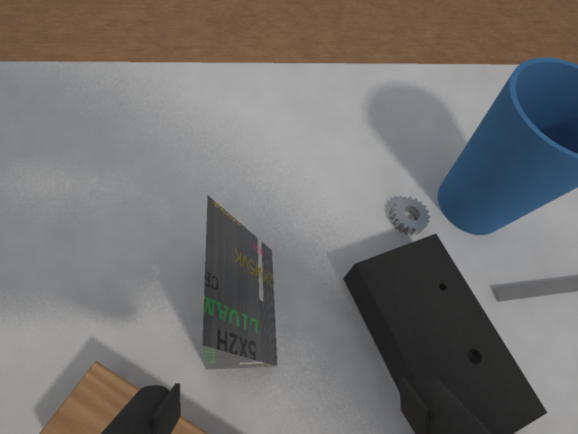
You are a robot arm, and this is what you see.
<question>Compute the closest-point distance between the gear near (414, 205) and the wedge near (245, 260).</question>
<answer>3.1 inches</answer>
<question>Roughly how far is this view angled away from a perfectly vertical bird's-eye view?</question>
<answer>30°</answer>
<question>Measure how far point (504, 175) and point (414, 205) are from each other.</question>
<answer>2.3 inches</answer>
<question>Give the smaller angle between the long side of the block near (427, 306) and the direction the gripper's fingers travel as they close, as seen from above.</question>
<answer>68°</answer>
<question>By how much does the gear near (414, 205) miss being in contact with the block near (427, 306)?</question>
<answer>0.4 inches</answer>
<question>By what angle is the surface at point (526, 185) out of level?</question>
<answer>84°</answer>
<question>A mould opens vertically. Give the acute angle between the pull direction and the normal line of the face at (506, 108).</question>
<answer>84°</answer>
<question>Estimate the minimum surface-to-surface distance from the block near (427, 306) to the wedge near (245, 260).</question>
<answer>1.6 inches</answer>
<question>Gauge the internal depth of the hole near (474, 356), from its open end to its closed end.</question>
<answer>0.2 inches</answer>
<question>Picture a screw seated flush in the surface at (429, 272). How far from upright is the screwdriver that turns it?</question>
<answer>0°</answer>
